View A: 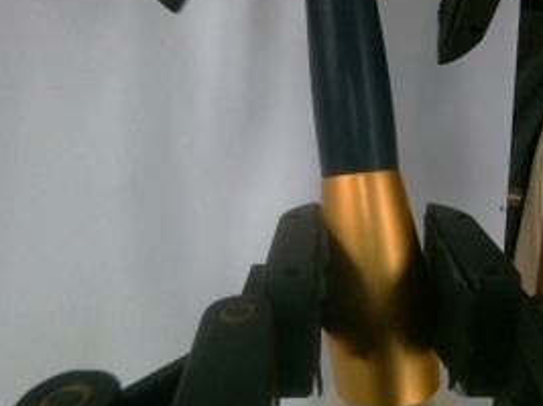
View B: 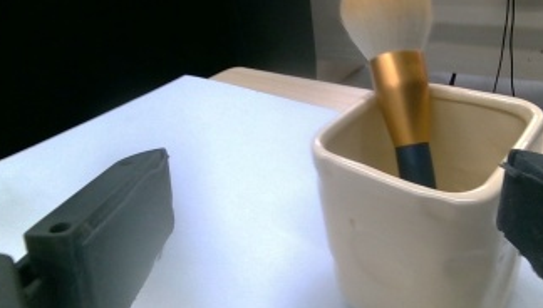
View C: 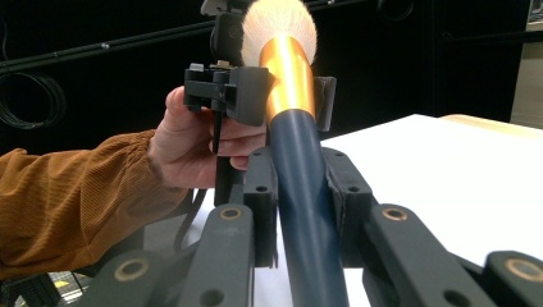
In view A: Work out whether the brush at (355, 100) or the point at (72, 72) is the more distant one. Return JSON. {"answer": "point at (72, 72)"}
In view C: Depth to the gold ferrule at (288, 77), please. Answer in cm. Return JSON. {"answer_cm": 11.2}
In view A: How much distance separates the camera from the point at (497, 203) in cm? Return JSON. {"answer_cm": 18.5}
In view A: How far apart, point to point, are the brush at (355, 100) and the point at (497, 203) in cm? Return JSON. {"answer_cm": 13.9}
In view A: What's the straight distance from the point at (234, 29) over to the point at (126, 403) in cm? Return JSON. {"answer_cm": 16.0}
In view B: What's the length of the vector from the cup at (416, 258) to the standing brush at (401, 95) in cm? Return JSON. {"answer_cm": 7.5}
